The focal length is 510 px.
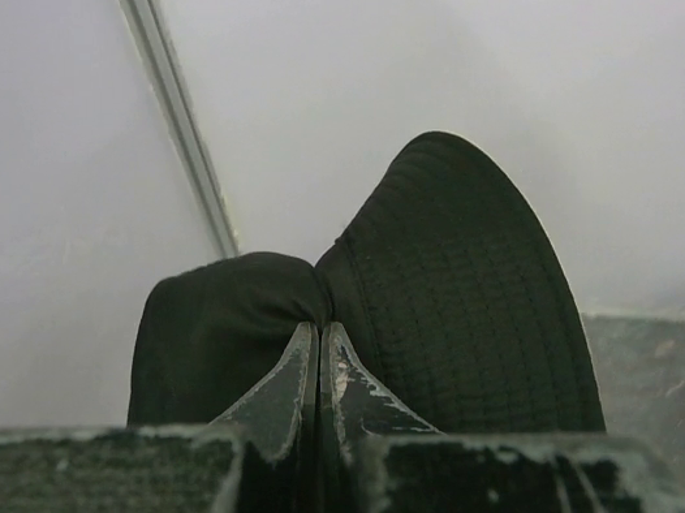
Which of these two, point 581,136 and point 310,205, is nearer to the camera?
point 581,136

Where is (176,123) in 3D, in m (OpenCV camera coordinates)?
(-0.222, -0.178, 0.675)

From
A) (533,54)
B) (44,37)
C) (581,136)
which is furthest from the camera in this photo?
(581,136)

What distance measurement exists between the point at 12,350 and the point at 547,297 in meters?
0.471

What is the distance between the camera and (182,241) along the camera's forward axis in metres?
0.735

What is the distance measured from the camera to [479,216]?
16.1cm

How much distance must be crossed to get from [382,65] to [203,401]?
51.1cm

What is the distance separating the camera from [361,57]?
1.898ft

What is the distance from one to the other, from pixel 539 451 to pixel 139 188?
2.149ft

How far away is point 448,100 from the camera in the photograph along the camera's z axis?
59.4 centimetres

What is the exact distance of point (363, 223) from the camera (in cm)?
16.9

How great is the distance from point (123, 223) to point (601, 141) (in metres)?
0.566

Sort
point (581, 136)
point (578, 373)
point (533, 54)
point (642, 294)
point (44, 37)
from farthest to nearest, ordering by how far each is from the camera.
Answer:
point (642, 294) > point (581, 136) > point (533, 54) > point (44, 37) > point (578, 373)

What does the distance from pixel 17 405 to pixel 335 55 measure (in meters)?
0.485

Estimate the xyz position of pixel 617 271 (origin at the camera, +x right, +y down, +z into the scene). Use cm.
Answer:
(39.0, 2.1, 72.6)

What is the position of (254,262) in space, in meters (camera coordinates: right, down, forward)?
(-0.027, 0.002, 0.157)

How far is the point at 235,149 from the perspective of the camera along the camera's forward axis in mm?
712

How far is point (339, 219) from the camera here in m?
0.768

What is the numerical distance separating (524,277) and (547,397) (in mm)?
35

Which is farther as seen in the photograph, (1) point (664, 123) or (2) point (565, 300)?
(1) point (664, 123)

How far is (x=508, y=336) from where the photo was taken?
152 millimetres

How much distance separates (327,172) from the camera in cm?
70.7

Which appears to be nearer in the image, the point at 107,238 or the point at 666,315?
the point at 107,238
